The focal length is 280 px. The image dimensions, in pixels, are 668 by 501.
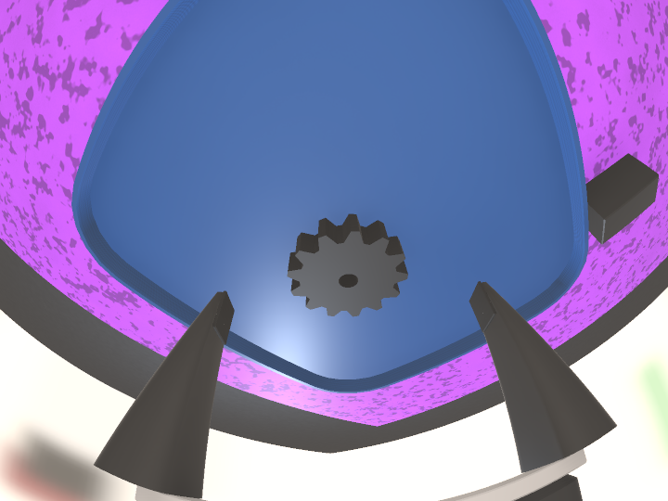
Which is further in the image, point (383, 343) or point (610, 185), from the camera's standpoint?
point (383, 343)

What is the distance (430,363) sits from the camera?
0.624 feet

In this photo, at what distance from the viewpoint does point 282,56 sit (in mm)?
73

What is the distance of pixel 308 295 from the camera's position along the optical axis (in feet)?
0.42

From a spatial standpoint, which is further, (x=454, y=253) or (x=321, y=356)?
(x=321, y=356)

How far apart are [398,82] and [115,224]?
0.14 metres

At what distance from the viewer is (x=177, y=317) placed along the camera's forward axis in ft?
0.46

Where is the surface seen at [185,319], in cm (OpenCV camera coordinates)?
(-8.8, 4.1, 14.4)

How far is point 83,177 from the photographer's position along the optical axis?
0.08 metres

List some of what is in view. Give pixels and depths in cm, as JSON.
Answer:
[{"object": "gear", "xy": [344, 259], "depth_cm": 11.3}, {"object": "tray", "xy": [334, 143], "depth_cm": 9.4}, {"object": "block", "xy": [619, 196], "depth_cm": 8.5}]

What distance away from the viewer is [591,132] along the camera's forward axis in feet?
0.28

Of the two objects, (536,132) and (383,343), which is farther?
(383,343)

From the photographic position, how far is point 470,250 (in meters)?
0.13

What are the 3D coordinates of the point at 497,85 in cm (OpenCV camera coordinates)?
(6.1, -6.1, 7.7)

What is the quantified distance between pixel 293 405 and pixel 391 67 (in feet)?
1.03

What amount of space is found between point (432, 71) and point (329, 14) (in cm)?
3.9

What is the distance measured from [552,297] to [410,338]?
0.11 metres

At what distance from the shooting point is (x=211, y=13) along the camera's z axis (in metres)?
0.06
